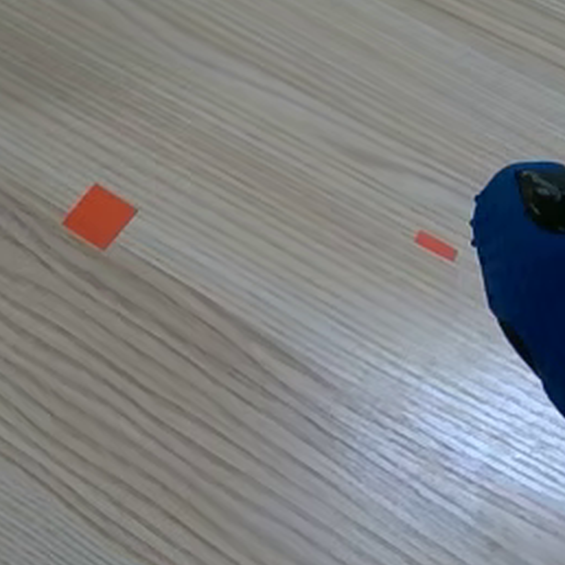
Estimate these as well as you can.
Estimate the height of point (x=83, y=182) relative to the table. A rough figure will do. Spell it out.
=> zero centimetres
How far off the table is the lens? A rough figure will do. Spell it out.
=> twenty-eight centimetres
